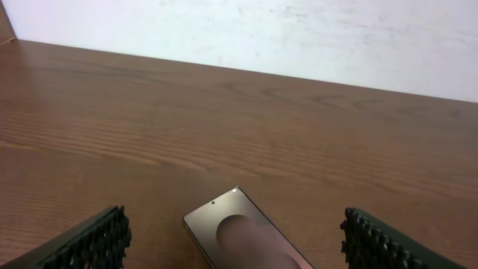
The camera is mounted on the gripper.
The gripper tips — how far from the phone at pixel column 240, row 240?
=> Roughly 169 mm.
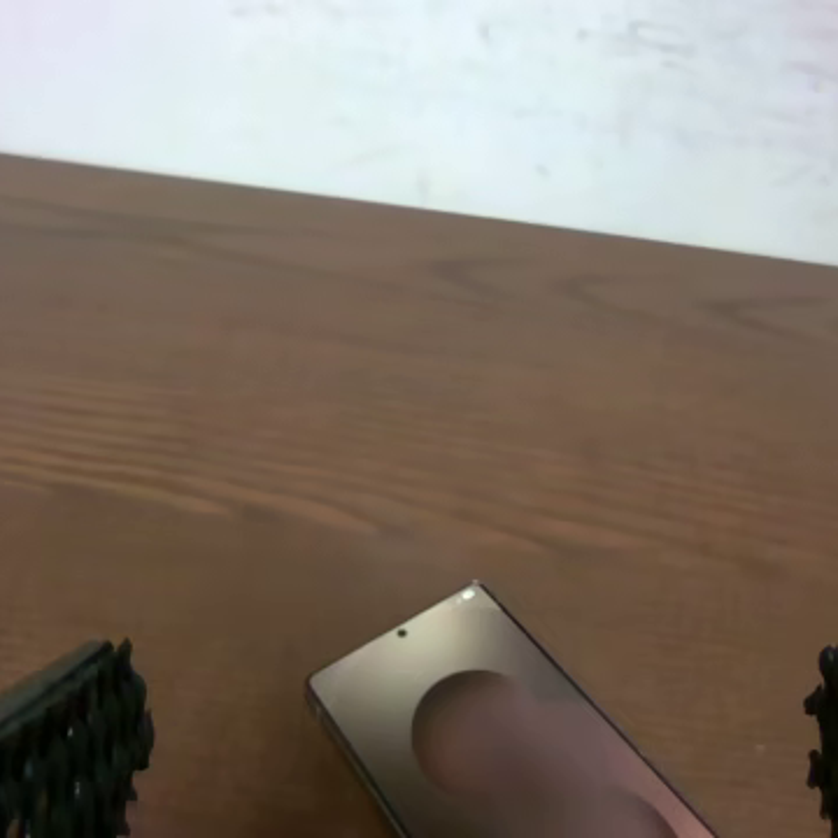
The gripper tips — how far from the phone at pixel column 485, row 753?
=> Roughly 169 mm.
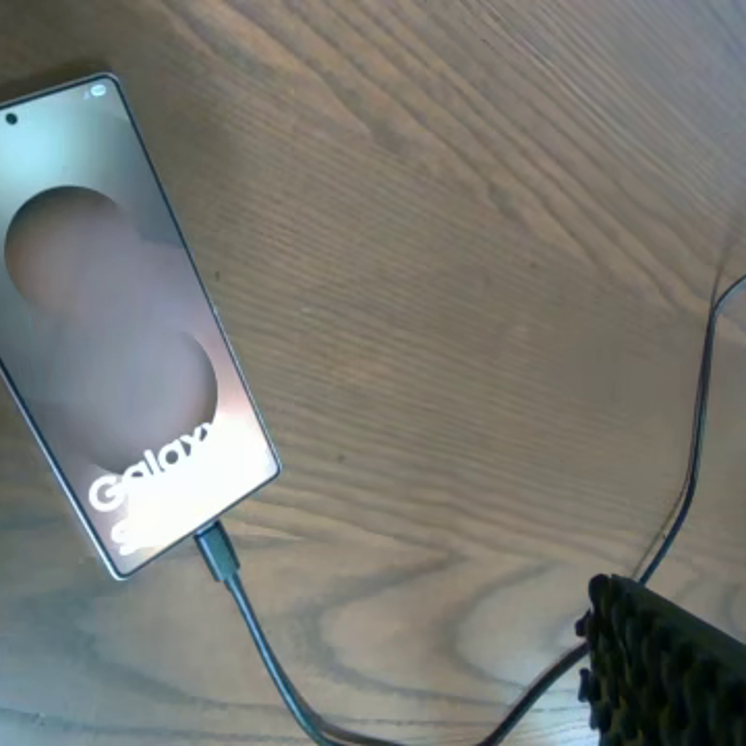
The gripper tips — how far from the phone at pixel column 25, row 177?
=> Roughly 178 mm.
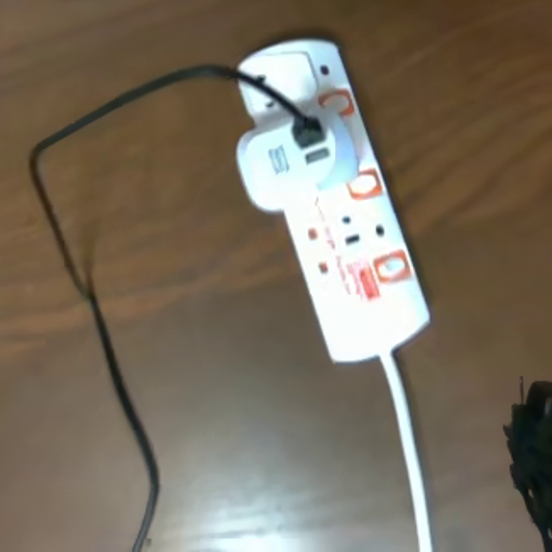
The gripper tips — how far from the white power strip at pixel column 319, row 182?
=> Roughly 236 mm.
